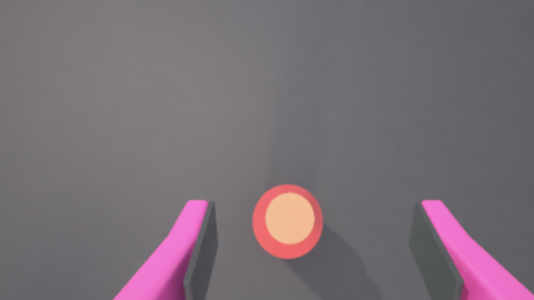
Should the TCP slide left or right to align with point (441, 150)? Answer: Right.
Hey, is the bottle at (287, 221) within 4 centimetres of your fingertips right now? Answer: No.
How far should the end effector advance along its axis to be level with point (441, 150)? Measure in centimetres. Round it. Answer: 23 centimetres.
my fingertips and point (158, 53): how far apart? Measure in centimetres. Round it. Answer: 33 centimetres.
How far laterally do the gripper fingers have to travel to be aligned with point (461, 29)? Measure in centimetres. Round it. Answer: Right 20 centimetres.
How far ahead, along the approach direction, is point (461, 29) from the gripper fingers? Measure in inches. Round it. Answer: 13 inches.
